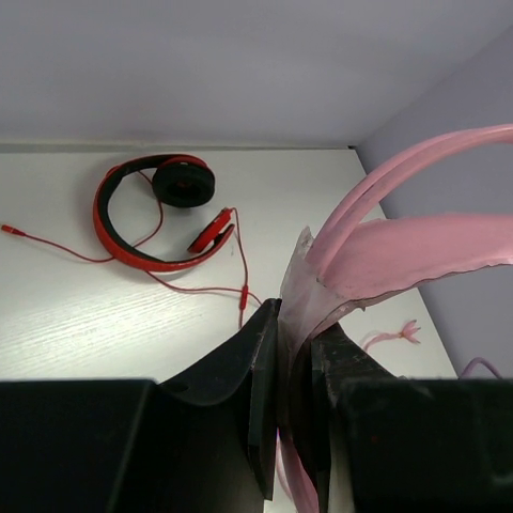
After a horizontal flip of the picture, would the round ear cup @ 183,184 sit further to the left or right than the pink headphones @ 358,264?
Right.
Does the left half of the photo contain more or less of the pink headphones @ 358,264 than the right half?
Less.
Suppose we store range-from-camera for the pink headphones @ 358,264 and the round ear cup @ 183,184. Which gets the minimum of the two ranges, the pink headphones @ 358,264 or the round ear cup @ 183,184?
The pink headphones.
